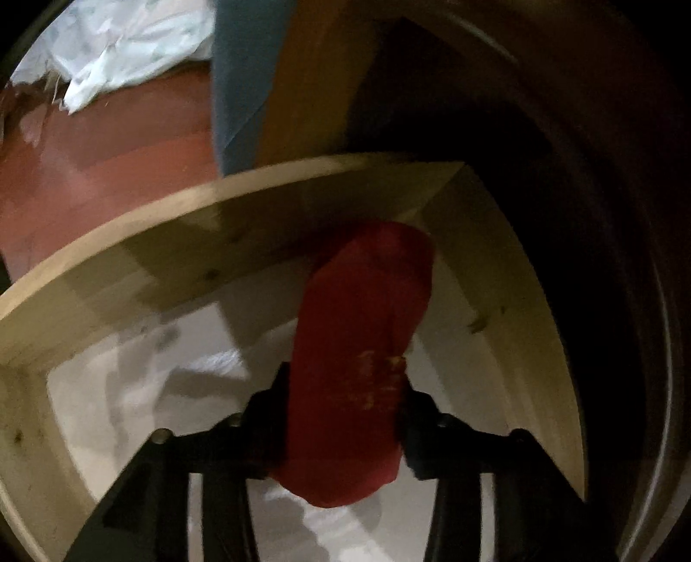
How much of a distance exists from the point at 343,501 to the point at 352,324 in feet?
0.21

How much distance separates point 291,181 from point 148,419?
114 millimetres

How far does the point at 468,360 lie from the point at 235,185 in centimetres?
15.1

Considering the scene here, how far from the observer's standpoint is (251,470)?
60 mm

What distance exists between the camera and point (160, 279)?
0.255ft

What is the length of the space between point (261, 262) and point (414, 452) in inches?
3.83

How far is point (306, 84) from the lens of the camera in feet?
0.23

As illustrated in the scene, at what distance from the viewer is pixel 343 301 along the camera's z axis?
0.10 meters

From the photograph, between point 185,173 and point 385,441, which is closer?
point 385,441

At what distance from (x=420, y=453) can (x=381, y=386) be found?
0.093 ft

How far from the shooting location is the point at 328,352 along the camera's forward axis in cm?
9.0

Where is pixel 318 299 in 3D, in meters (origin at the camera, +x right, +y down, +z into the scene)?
(-0.008, 0.000, 0.100)

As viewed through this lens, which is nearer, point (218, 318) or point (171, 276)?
point (171, 276)

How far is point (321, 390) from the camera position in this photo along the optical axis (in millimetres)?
85

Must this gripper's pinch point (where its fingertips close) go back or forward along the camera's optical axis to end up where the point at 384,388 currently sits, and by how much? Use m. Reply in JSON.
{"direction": "back", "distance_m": 0.043}

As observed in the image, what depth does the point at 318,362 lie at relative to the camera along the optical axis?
9.0 cm

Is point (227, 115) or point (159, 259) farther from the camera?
point (227, 115)

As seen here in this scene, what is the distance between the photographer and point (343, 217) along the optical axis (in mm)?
115

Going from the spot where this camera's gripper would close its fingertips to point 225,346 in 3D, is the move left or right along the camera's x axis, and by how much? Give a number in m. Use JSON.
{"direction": "left", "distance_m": 0.052}

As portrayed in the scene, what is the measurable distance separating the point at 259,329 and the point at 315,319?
3.4cm

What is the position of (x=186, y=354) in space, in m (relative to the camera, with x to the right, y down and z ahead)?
(-0.068, 0.025, 0.102)

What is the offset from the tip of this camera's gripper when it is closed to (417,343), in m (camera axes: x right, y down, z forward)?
(0.041, -0.012, 0.009)

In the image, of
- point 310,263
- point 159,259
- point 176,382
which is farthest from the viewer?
point 310,263

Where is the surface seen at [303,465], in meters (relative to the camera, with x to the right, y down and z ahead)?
(-0.012, 0.055, 0.075)

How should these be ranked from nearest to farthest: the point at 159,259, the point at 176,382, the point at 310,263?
the point at 159,259 → the point at 176,382 → the point at 310,263

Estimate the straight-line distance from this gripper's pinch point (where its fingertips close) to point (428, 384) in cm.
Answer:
4.8

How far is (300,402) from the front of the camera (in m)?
0.09
